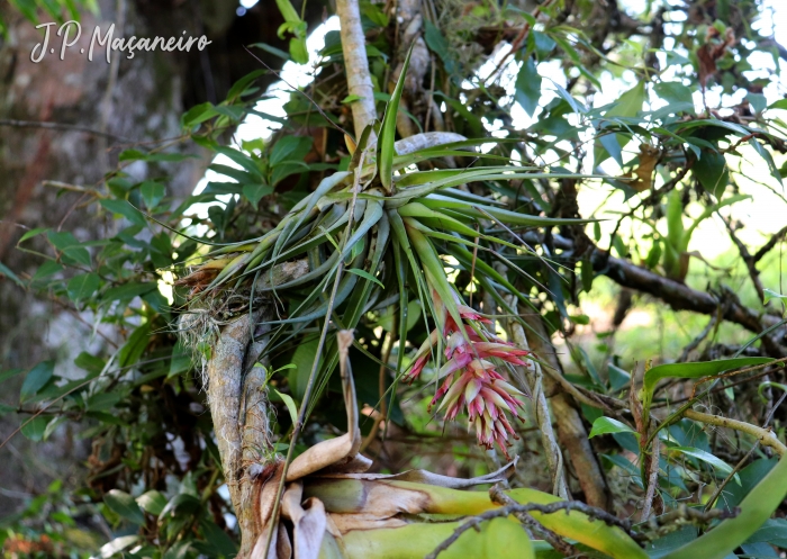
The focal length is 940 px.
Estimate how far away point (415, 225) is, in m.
0.66
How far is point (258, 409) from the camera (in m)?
0.62
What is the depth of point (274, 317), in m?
0.69
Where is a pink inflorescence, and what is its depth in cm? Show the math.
Location: (475, 377)
Edge pixels: (446, 316), (507, 456)
Size in the image = sqrt((507 - 446)^2 + (456 - 316)^2) = 153 px
Actual size ≈ 10.0 cm
Distance from the camera = focal length * actual size / size in the image = 940 * 10.0 / 153 = 61.4 cm
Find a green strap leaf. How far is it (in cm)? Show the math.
Location: (390, 129)
Edge pixels: (383, 187), (414, 43)
Size in the image = sqrt((414 - 383)^2 + (187 - 43)^2) = 147 px
Actual size ≈ 10.2 cm
Distance from the camera = focal length * actual size / size in the image = 940 * 10.2 / 147 = 65.2 cm
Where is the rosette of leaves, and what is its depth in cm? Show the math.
Location: (382, 239)
Edge pixels: (183, 323), (575, 174)
Size in the image = sqrt((575 - 183)^2 + (323 - 174)^2) = 419 px
Actual size ≈ 29.8 cm
Distance from the camera = focal length * actual size / size in the image = 940 * 29.8 / 419 = 66.9 cm
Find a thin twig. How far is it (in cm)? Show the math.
Location: (651, 478)
Edge pixels: (644, 520), (658, 438)
Size in the image = sqrt((658 - 644)^2 + (520 - 438)^2) = 83 px
Actual size ≈ 5.5 cm
Distance from the camera = focal length * actual size / size in the image = 940 * 5.5 / 83 = 62.3 cm
